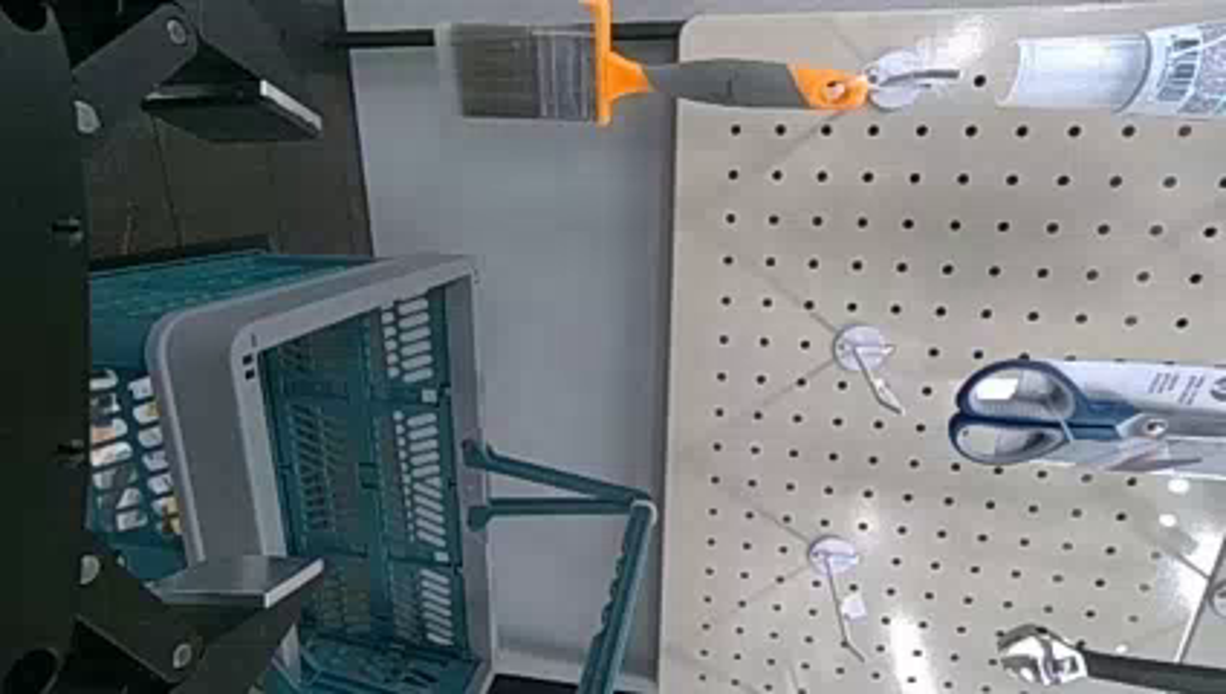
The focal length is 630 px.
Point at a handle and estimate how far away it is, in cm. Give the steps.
Pixel: (730, 82)
Edge pixels: (648, 78), (865, 89)
Apparent size = √((865 − 648)² + (89 − 78)²) = 217 px
Actual size ≈ 11.4 cm
Depth = focal length × actual size ÷ apparent size = 630 × 11.4 ÷ 217 = 33.1 cm
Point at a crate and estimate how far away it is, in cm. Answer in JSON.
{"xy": [313, 368], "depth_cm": 40.7}
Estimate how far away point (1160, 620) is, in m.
0.467
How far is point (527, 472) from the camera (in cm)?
40.2
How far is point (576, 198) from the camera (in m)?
0.484
